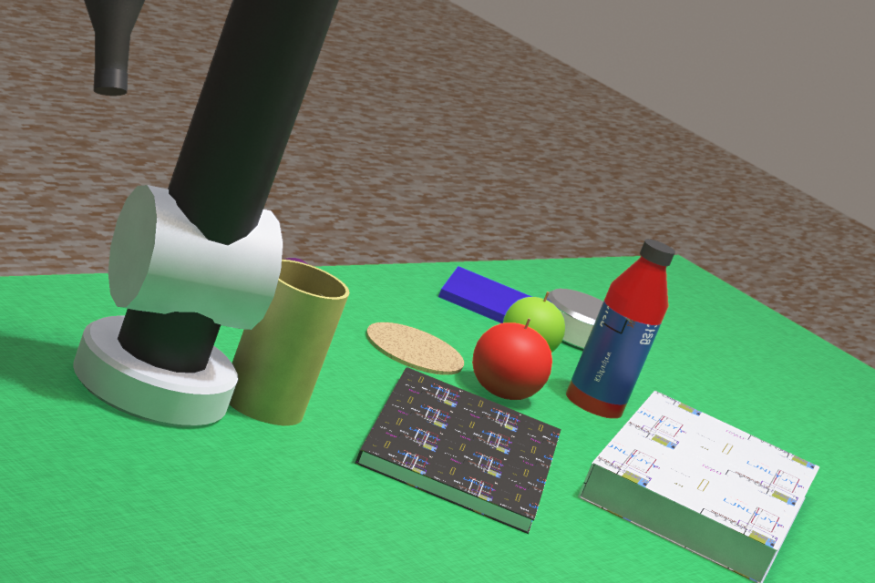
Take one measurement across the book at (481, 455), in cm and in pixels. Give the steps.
Physical size ≈ 14.7 cm
Opposite edges: (379, 414), (545, 482)
Size in the image = √((545 − 379)² + (482 − 414)²) = 179 px
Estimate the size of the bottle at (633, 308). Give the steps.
Physical size ≈ 17.1 cm
Opposite edges: (590, 411), (661, 243)
Size in the image = √((661 − 590)² + (411 − 243)²) = 182 px
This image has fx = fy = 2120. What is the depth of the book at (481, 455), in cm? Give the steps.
Distance from the camera = focal length × physical size ÷ size in the image = 2120 × 14.7 ÷ 179 = 174.1 cm
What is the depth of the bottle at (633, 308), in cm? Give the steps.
Distance from the camera = focal length × physical size ÷ size in the image = 2120 × 17.1 ÷ 182 = 199.2 cm
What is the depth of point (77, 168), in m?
4.40
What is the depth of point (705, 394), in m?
2.13
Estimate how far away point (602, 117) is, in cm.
669.1
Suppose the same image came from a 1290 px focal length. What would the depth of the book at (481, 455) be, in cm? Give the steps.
Distance from the camera = focal length × physical size ÷ size in the image = 1290 × 14.7 ÷ 179 = 105.9 cm
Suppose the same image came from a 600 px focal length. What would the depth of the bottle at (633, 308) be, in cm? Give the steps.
Distance from the camera = focal length × physical size ÷ size in the image = 600 × 17.1 ÷ 182 = 56.4 cm
